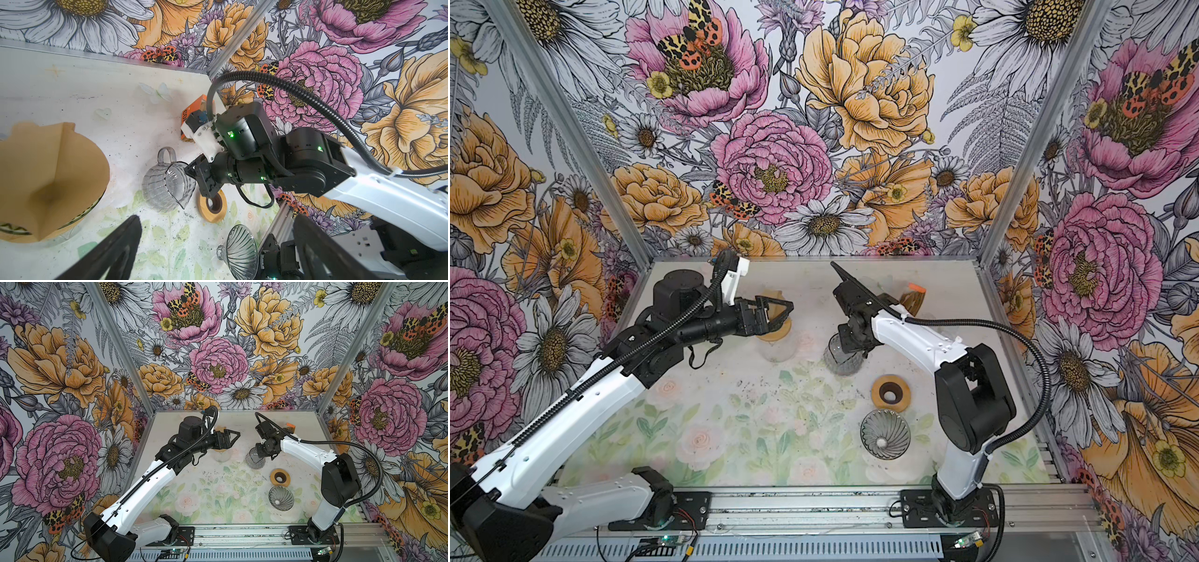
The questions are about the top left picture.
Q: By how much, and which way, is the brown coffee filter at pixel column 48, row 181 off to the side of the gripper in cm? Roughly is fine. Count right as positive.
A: -20
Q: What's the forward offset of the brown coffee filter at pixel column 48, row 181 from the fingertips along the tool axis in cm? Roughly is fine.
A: 8
